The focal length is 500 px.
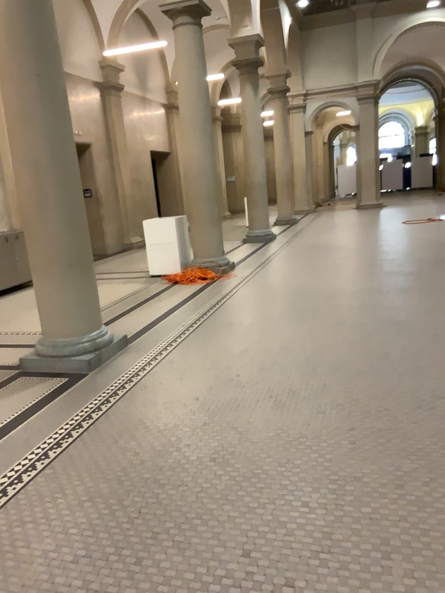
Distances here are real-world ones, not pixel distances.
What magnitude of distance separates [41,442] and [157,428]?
2.37 feet

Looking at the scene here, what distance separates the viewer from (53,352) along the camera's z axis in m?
4.52

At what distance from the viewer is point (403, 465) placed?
8.25 feet

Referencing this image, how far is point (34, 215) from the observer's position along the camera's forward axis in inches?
165

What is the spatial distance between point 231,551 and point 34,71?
3.75 m

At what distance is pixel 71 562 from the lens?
2061mm

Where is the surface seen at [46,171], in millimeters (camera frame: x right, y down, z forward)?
(-1453, -985, 4109)

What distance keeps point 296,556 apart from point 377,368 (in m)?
2.04

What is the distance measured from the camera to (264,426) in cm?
307

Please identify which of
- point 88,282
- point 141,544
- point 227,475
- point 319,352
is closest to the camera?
point 141,544

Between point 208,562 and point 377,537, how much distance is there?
71cm

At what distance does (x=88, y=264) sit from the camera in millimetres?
4566

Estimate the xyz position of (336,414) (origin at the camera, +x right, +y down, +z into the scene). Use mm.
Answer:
(721, 784, 3113)

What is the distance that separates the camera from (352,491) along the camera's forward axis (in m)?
2.36

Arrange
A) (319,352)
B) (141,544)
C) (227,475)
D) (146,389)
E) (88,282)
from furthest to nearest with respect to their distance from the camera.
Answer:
(88,282), (319,352), (146,389), (227,475), (141,544)

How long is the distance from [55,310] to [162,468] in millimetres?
2189

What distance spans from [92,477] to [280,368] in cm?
177

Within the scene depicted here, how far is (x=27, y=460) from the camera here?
2.88m

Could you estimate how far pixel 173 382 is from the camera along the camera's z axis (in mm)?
3879

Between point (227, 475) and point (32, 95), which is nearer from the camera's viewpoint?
point (227, 475)

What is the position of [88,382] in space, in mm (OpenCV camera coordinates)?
(-1087, 752, 4035)

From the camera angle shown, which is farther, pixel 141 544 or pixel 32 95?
pixel 32 95
